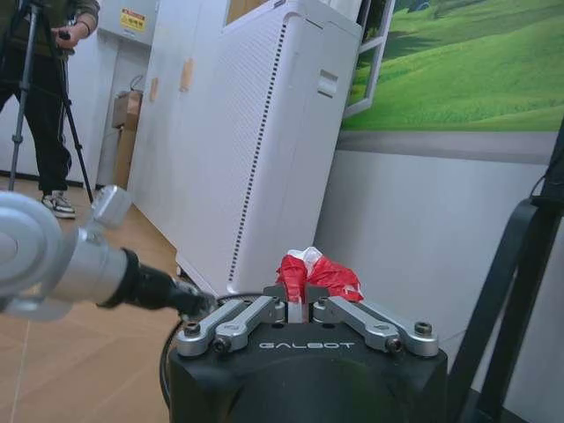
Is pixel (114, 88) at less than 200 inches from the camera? Yes
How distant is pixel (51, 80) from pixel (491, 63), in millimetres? Roughly 2136 millimetres
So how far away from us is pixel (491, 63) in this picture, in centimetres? Roughly 100.3 centimetres
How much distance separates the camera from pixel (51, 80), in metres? Roughly 1.923 metres
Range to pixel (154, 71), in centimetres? Roughly 254.3 centimetres
